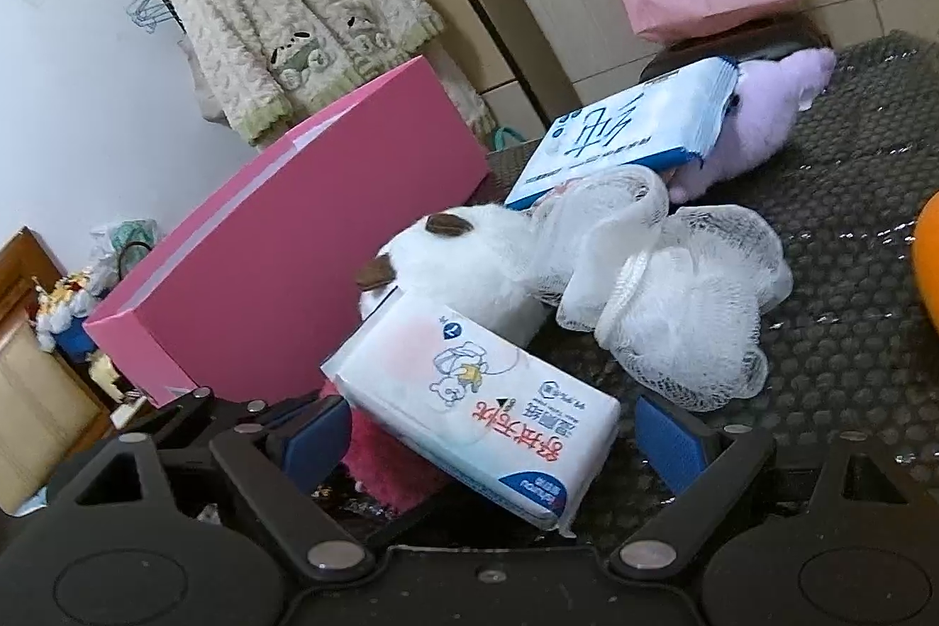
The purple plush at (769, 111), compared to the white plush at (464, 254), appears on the right side in the image.
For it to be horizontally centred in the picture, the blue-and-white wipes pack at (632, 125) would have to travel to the left.
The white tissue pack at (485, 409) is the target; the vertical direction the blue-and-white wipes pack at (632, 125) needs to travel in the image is down.
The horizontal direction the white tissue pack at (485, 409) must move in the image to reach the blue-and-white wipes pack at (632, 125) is right.
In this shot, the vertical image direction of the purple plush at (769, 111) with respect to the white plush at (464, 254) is up.
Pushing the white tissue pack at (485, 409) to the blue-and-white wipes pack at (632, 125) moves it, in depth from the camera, farther
